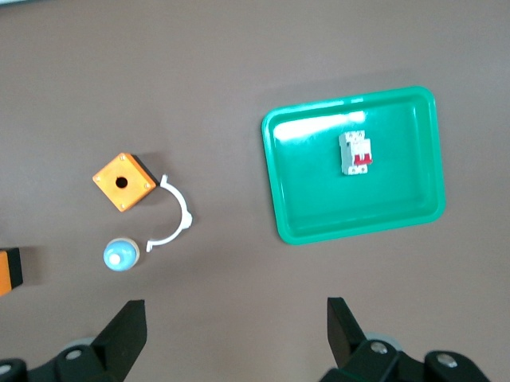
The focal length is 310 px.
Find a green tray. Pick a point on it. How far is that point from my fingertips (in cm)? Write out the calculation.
Where the fingertips would meet: pixel (236, 304), depth ≈ 16.4 cm
Green tray: pixel (321, 203), depth ≈ 61.4 cm
Ahead = object depth - fingertip depth = 61.4 - 16.4 = 45.0 cm
Right of the fingertips ≈ 13.9 cm
Down from the fingertips ≈ -3.8 cm
Total distance = √(ahead² + right² + down²) = √(45.0² + 13.9² + (-3.8)²) = 47.3 cm
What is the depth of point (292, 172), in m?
0.607
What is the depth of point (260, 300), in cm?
63.2
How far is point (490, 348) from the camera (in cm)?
65.8
